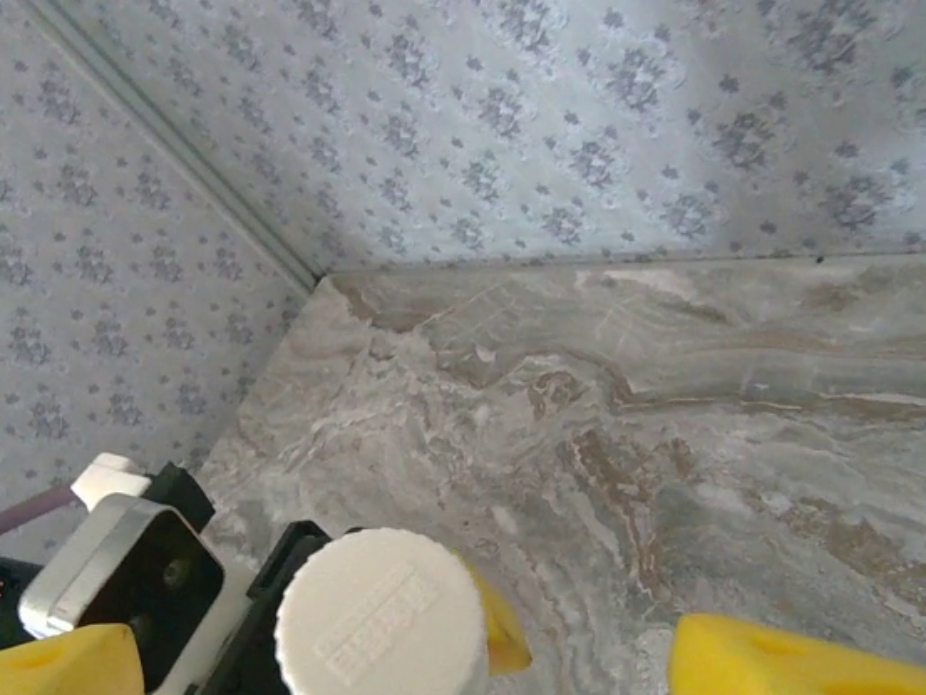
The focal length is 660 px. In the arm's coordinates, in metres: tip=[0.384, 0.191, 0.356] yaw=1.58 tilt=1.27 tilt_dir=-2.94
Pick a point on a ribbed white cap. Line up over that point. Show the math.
Ribbed white cap: pixel (382, 645)
Spot straight below the gripper: below the picture
Error right in the picture ≈ -0.021 m
Error up in the picture ≈ 0.015 m
Picture right, in the arm's axes = (cos(yaw), sin(yaw)) = (cos(1.58), sin(1.58)) = (-0.009, 1.000)
Picture up, in the arm's axes = (-sin(yaw), cos(yaw)) = (-1.000, -0.009)
Move = error right * picture right + error up * picture up = -0.021 * (-0.009, 1.000) + 0.015 * (-1.000, -0.009) = (-0.015, -0.021) m
New position = tip + move = (0.384, 0.191) + (-0.015, -0.021) = (0.369, 0.170) m
Distance to move = sqrt((-0.015)^2 + (-0.021)^2) = 0.026 m
Lined up before moving (within 0.02 m)? 0.026 >= 0.02, so no
